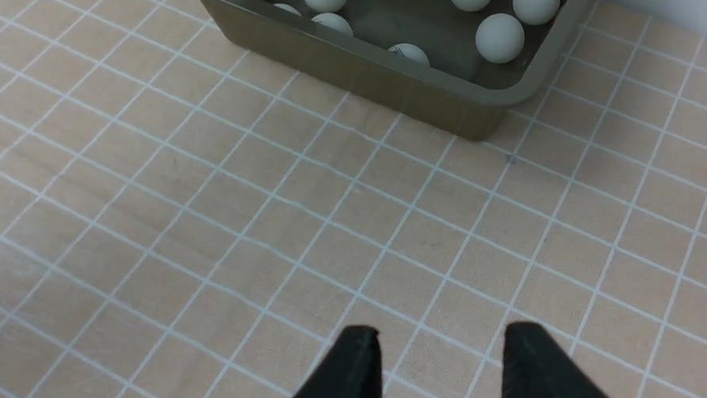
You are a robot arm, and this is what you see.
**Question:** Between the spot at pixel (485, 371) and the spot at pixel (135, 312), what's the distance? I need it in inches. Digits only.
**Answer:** 9.3

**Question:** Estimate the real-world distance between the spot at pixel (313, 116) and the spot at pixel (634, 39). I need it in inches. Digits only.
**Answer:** 11.3

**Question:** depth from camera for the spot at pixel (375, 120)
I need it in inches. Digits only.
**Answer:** 22.5

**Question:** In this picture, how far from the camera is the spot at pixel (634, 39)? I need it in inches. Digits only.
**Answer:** 23.8

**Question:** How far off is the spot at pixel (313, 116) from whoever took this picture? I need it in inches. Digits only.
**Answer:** 22.8

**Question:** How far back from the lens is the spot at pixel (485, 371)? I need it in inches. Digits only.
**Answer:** 18.1

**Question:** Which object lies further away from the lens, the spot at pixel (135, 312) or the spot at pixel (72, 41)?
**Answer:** spot at pixel (72, 41)

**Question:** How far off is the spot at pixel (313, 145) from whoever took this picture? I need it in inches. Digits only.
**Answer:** 22.2

